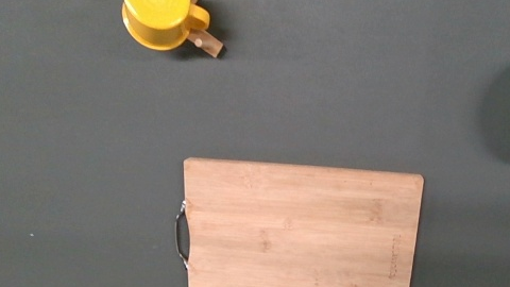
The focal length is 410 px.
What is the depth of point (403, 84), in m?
0.530
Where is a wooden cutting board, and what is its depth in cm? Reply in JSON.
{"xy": [308, 245], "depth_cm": 58.8}
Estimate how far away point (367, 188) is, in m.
0.559
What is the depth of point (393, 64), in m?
0.524
